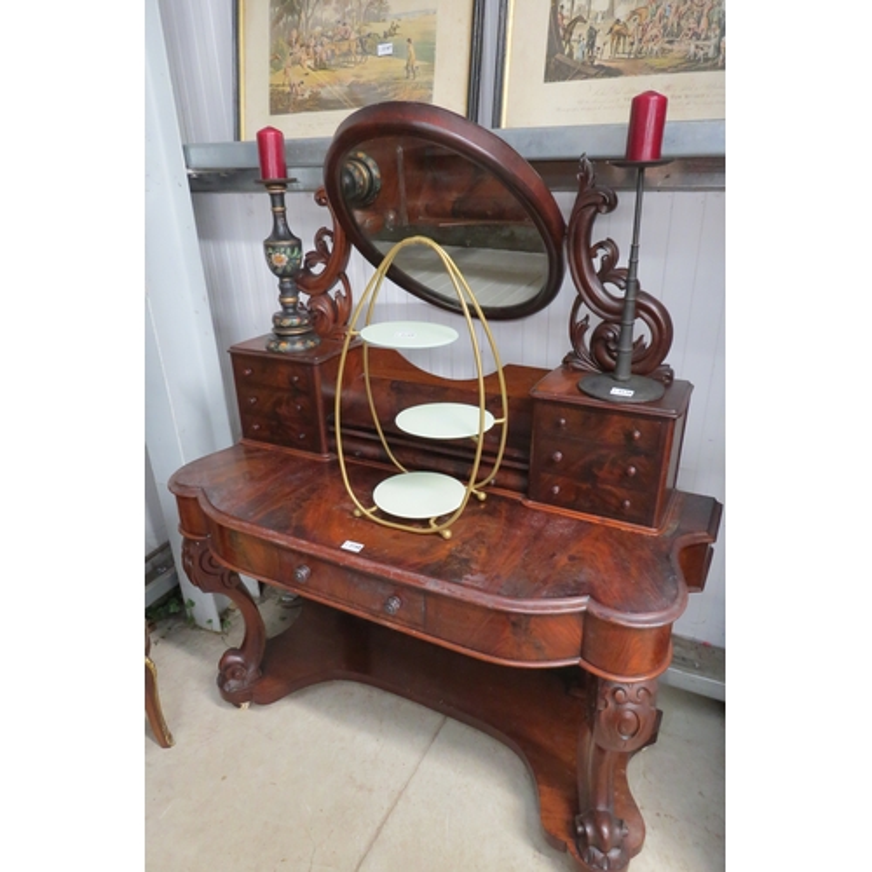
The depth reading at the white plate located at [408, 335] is 5.3 ft.
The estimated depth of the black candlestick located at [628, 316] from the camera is 5.4 ft.
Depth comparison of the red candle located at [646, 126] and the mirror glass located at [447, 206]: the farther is the mirror glass.
